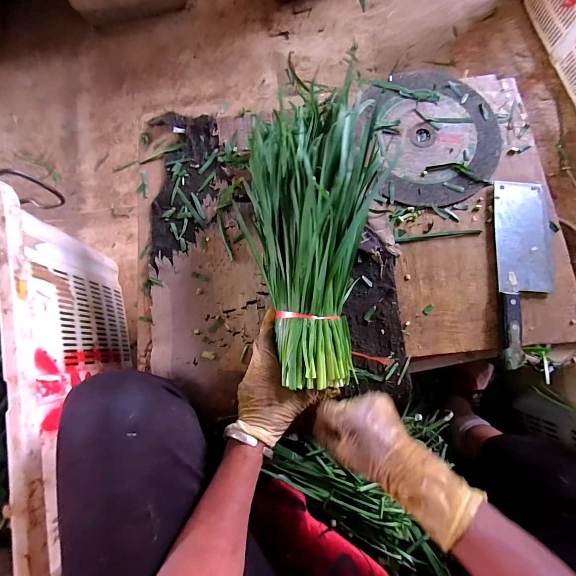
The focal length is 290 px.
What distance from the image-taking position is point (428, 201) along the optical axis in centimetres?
47.0

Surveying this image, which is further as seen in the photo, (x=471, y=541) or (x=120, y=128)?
(x=120, y=128)

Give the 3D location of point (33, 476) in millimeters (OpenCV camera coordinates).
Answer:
(-310, 230, 359)

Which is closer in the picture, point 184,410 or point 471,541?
point 471,541

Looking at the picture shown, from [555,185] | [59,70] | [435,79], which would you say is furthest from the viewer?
[59,70]

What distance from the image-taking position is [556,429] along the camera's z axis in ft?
1.771

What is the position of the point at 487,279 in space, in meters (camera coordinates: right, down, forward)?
(0.303, -0.013, 0.448)

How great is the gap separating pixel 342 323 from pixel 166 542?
11.70 inches

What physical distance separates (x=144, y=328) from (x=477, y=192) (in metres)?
0.566

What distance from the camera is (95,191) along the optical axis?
2.582 feet

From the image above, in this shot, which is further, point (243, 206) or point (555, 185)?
point (555, 185)

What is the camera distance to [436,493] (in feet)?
0.893

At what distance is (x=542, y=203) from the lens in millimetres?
462

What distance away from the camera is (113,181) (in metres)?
0.790

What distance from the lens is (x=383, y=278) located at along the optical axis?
45.1 cm

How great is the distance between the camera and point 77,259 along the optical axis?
0.586 m

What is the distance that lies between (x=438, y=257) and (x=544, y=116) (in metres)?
0.713

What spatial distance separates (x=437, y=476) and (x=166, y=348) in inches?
14.62

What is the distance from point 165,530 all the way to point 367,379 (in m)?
0.293

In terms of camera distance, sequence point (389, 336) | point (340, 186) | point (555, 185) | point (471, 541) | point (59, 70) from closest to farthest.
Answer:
point (471, 541) → point (340, 186) → point (389, 336) → point (555, 185) → point (59, 70)

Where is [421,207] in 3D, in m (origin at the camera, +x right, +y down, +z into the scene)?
(0.213, -0.128, 0.469)

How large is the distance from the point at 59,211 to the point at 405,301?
35.42 inches

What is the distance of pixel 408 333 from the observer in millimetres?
439
